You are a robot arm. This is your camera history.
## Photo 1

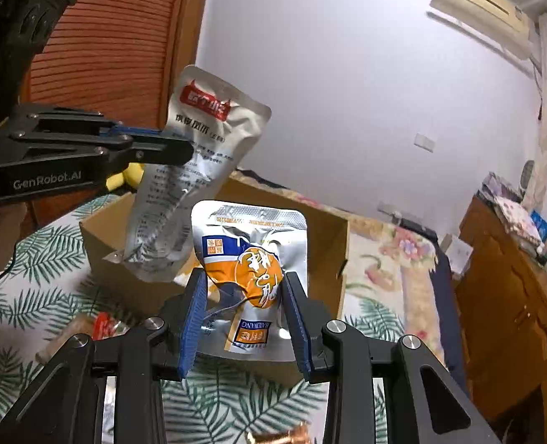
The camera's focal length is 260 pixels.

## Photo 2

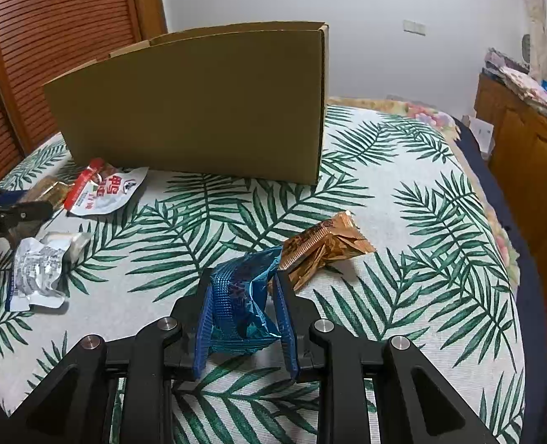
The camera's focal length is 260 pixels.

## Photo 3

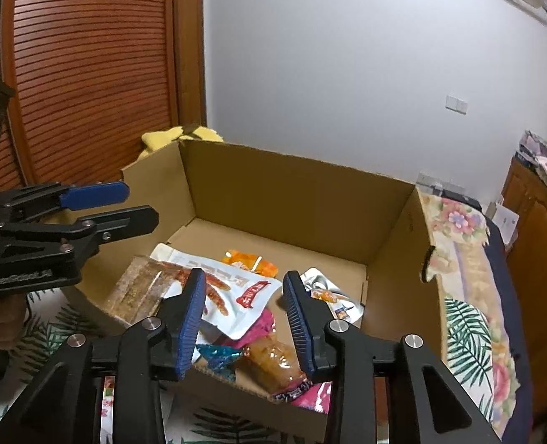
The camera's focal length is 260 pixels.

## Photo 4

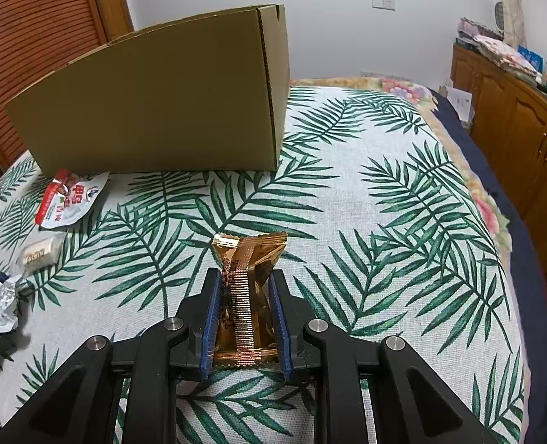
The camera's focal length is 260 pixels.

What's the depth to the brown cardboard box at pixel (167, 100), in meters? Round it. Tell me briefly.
Looks like 0.15 metres.
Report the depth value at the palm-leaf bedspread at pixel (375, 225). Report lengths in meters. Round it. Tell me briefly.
0.16 metres or so.
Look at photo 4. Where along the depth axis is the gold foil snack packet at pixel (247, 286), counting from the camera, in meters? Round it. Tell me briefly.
Depth: 0.11 metres.
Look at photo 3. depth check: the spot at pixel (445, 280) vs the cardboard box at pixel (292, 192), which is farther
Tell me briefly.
The spot at pixel (445, 280), it's more distant.
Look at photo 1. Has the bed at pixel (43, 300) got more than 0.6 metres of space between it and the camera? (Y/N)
N
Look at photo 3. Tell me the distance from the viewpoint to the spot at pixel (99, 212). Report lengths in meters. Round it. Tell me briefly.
About 0.21 metres.
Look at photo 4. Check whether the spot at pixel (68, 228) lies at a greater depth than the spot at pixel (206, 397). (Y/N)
Y
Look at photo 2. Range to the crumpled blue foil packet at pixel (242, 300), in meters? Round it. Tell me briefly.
About 0.10 metres from the camera.
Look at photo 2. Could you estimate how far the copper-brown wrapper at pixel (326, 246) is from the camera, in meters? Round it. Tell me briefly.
Its depth is about 0.14 metres.
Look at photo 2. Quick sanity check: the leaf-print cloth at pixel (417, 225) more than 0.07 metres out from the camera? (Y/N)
Y
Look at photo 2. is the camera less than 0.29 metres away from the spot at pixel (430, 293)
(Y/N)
Y
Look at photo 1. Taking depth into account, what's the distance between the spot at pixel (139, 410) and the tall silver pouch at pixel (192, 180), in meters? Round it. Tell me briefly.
Somewhere around 0.15 metres.
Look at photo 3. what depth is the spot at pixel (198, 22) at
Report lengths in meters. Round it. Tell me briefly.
1.50 metres, roughly.
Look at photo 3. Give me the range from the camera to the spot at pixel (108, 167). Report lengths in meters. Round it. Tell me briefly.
Around 0.78 metres.
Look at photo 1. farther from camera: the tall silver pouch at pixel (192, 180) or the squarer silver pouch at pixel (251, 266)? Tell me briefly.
My answer is the tall silver pouch.
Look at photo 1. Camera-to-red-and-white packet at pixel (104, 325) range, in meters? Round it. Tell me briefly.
The depth is 0.24 metres.
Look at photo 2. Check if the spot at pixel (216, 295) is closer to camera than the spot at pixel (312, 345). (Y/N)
N
